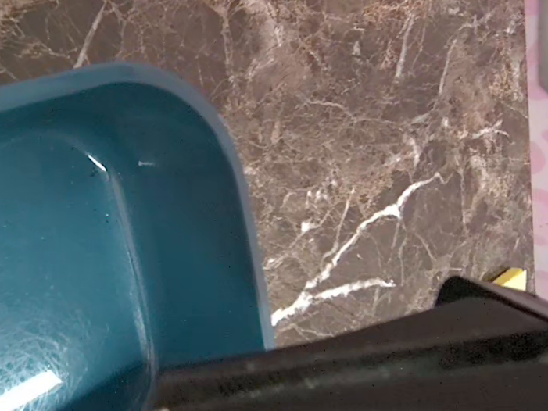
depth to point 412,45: 38.5 cm
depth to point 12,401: 18.5 cm
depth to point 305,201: 31.5 cm
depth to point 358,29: 34.1 cm
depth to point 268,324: 19.2 cm
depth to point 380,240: 37.3 cm
